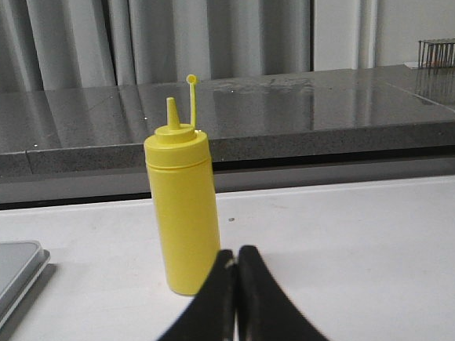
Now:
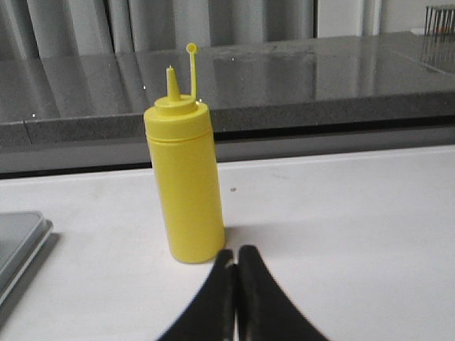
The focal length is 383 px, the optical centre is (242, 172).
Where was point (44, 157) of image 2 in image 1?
[44, 187]
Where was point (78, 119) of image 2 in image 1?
[79, 149]
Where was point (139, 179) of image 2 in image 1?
[138, 209]
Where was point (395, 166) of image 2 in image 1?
[393, 196]
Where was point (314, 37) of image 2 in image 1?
[311, 70]
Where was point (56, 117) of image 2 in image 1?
[57, 147]
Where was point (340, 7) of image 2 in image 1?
[336, 42]
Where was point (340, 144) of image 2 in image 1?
[337, 174]
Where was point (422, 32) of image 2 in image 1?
[416, 65]
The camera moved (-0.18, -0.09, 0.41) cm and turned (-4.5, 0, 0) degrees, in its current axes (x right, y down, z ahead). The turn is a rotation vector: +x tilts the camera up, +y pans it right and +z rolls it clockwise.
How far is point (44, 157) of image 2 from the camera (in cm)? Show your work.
Match in image 1: (44, 187)
Lens distortion: small
With the camera's turn undone = (44, 187) rotated by (4.5, 0, 0) degrees = (44, 157)
Parallax in x = 44 - 44 = 0 px, too small to triangulate
Depth ≈ 61.2 cm
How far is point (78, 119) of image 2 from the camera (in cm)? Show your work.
Match in image 1: (79, 149)
Lens distortion: small
With the camera's turn undone = (79, 149) rotated by (4.5, 0, 0) degrees = (78, 119)
Parallax in x = 78 - 78 = 0 px, too small to triangulate
Depth ≈ 58.0 cm
